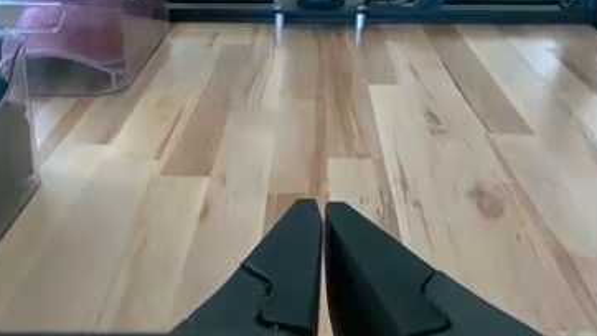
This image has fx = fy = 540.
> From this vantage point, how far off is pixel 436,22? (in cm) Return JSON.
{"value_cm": 73.0}
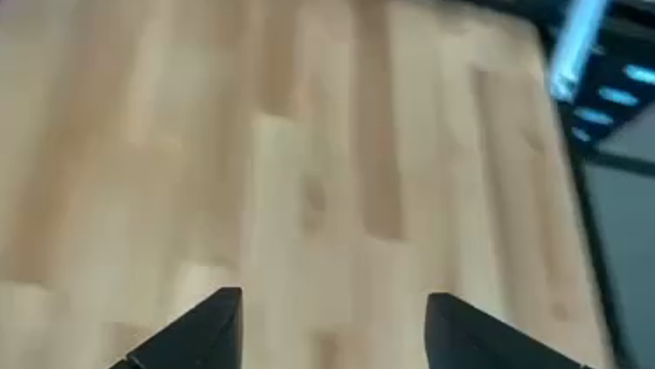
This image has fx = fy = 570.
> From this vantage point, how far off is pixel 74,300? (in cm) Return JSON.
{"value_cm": 36.4}
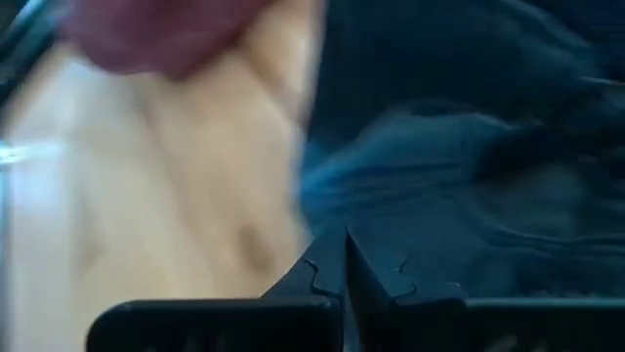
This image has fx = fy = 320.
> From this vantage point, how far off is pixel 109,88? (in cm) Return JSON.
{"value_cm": 32.5}
